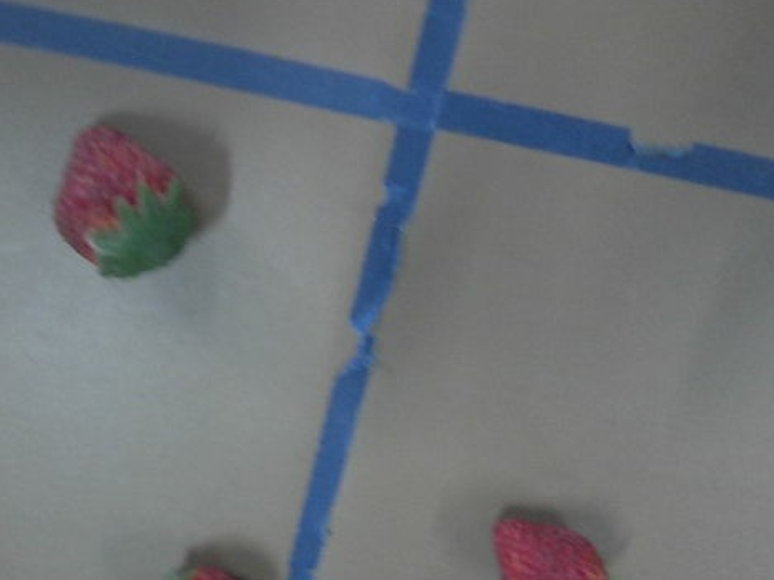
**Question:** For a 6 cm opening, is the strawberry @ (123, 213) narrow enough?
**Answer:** Yes.

